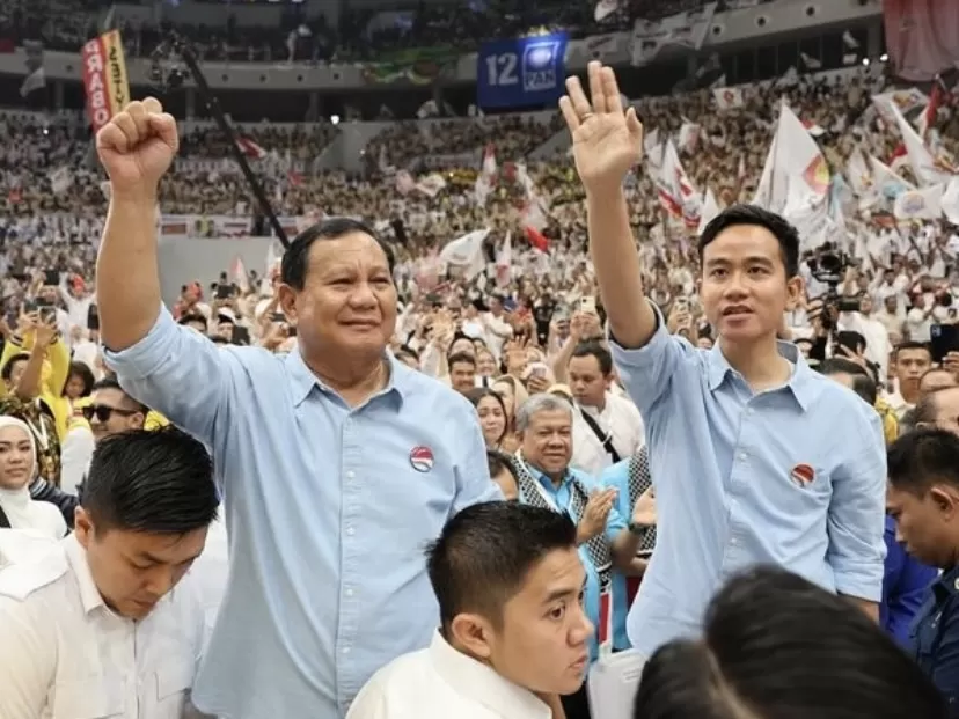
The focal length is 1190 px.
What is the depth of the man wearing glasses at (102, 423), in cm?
392.6
